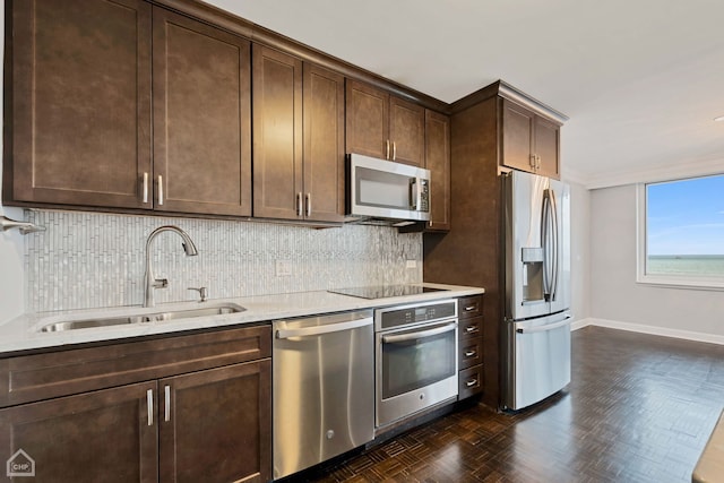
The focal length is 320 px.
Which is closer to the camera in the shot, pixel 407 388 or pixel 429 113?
pixel 407 388

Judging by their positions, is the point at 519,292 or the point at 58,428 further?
the point at 519,292

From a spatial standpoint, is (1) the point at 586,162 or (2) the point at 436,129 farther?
(1) the point at 586,162

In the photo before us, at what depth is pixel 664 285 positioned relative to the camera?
16.2 feet

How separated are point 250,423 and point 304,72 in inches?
82.7

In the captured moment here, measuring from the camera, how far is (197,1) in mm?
1730

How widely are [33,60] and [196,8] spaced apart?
79cm

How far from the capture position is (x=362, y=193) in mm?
2355

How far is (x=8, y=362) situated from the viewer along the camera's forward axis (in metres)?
1.12

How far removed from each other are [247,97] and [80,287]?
139cm

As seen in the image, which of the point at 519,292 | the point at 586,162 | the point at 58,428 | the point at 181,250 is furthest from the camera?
the point at 586,162

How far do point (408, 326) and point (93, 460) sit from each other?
1.69 meters

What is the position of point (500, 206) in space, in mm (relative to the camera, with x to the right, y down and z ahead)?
(1122, -284, 2621)

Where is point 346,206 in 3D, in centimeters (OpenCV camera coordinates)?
(-11, -25, 234)

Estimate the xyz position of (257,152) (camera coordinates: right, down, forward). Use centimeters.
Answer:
(-63, -54, 196)

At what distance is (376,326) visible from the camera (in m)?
2.05

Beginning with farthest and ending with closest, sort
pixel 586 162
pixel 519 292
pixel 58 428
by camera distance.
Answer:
pixel 586 162, pixel 519 292, pixel 58 428

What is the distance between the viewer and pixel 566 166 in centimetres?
509

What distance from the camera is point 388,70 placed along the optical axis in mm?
2400

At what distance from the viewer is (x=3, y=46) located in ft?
4.50

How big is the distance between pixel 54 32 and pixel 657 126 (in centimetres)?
487

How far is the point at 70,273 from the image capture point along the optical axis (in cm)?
171

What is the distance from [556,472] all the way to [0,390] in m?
2.63
